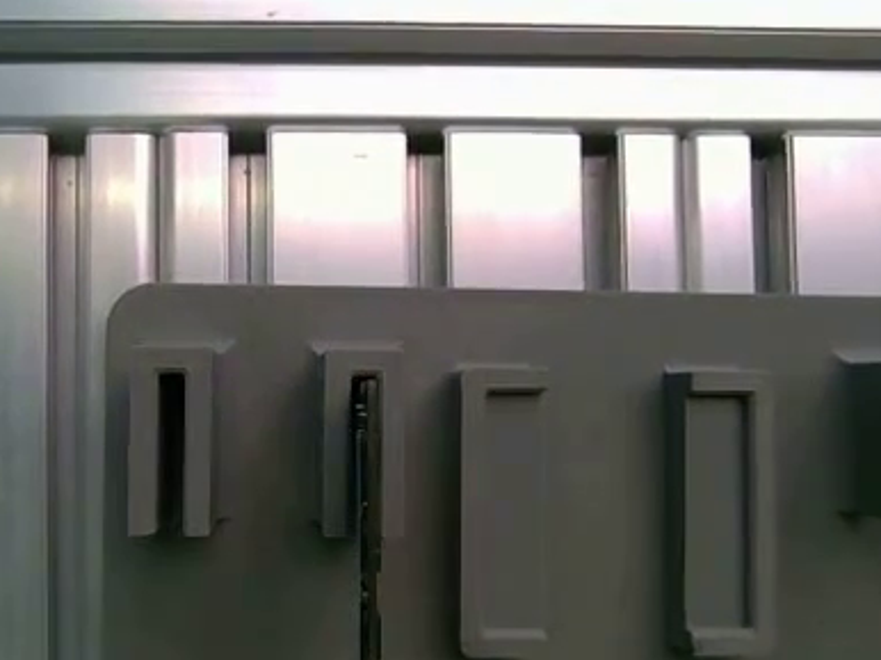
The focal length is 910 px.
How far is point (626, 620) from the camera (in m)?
0.192
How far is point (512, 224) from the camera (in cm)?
20.0
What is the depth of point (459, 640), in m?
0.179
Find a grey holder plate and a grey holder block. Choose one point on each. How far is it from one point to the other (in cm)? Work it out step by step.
Grey holder plate: at (649, 604), depth ~ 19.2 cm
Grey holder block: at (720, 409), depth ~ 18.6 cm
Difference in the image plane ~ 4.3 cm
Depth difference = 19.2 - 18.6 = 0.6 cm
Straight-line distance = sqrt(difference in the image plane**2 + depth difference**2) = sqrt(4.3**2 + 0.6**2) = 4.3 cm
